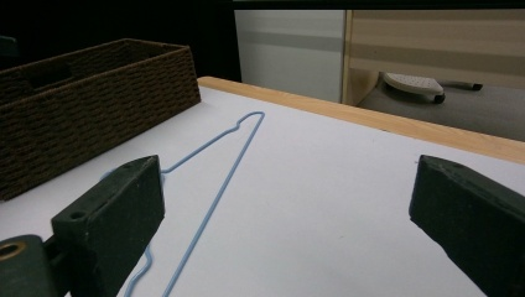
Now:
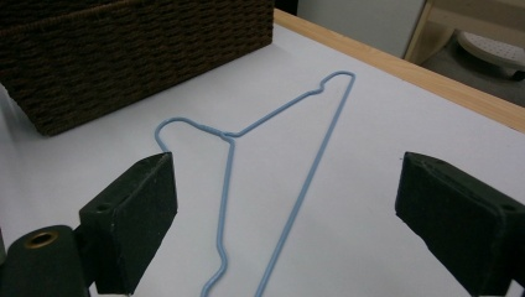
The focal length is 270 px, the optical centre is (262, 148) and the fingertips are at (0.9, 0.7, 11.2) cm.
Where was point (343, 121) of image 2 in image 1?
[252, 147]
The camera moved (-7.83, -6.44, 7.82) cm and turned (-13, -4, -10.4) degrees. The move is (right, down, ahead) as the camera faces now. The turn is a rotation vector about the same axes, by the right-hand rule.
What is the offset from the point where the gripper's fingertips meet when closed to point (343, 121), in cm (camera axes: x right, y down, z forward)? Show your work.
In image 1: (252, 147)
Lens distortion: small
With the camera's turn undone = (252, 147) rotated by (13, 4, 10.4) degrees = (277, 85)
Parallax in x = 277 − 343 = -66 px
Pixels from centre = 277 − 262 = 15 px
Depth = (focal length × move right − pixels from centre × move ahead) / parallax = (270 × (-7.83) − 15 × 7.82) / (-66) = (-2114.1 − 117.3) / (-66) = -2231.4 / (-66) = 33.8 cm
Right of the camera = (x − centre x) × depth / focal length = (343 − 262) × 33.8 / 270 = 10.1 cm
Down from the camera = (y − centre y) × depth / focal length = (121 − 148) × 33.8 / 270 = -3.4 cm
Offset = (right, down, depth) − fingertips = (10.1, -3.4, 33.8) − (0.9, 0.7, 11.2) = (9.2, -4.1, 22.6) cm
Between the fingers? no
